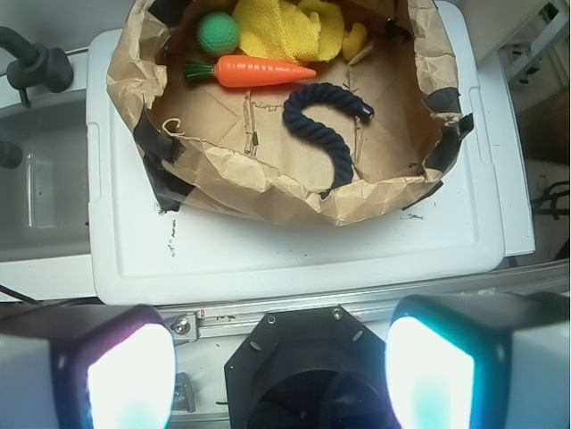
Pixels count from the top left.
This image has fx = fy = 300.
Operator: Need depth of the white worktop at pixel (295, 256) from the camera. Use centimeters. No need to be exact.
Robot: 30
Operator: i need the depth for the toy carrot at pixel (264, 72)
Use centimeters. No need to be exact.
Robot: 27
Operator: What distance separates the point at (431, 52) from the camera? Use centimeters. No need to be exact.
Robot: 19
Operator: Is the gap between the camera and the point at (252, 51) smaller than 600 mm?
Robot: yes
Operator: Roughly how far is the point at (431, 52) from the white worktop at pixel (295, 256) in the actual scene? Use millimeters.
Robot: 207
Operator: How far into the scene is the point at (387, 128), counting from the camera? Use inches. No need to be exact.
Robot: 11
